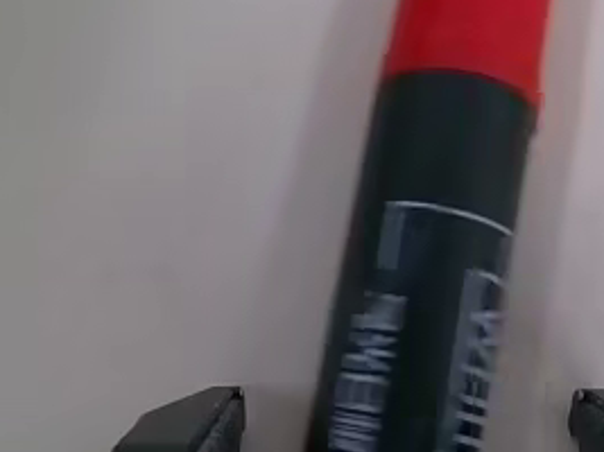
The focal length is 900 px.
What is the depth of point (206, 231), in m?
0.106
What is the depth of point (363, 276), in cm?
9.2
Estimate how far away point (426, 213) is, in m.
0.092
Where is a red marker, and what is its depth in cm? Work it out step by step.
Position in the image: (397, 435)
Endpoints: (326, 348), (492, 378)
Apparent size = √((492 - 326)² + (378 - 348)²) = 169 px
True size ≈ 1.7 cm
Depth = focal length × true size / apparent size = 900 × 1.7 / 169 = 9.1 cm
